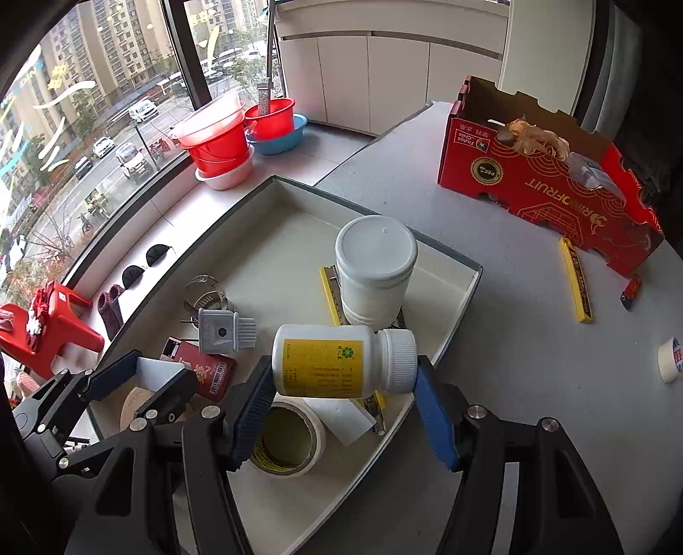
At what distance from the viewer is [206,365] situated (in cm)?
16.3

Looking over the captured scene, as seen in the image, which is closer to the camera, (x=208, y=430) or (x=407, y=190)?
(x=208, y=430)

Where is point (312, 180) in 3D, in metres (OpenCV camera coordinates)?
(-0.147, -0.507, 1.119)

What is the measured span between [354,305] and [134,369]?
0.542ft

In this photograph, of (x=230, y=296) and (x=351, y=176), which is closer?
(x=230, y=296)

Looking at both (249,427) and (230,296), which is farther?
(230,296)

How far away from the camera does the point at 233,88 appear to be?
1.09 m

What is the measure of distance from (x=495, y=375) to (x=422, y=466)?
83mm

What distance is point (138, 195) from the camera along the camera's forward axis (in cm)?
96.1

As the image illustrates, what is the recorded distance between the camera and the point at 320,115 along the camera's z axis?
1271 mm

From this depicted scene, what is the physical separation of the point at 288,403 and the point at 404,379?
6.9 cm

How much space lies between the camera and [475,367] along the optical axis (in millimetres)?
167

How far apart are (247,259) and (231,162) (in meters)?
1.10

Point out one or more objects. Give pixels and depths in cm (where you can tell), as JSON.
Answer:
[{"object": "small tape roll", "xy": [670, 359]}, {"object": "upright white jar", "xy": [376, 265], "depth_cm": 11.4}, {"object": "yellow label", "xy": [342, 361], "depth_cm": 10.0}, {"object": "red fruit box", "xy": [547, 171], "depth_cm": 17.3}]

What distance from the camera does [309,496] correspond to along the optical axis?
0.13 metres

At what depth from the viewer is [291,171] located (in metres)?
1.17

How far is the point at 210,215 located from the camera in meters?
1.07

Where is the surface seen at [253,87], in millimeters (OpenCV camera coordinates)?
(-556, -1243, 1176)
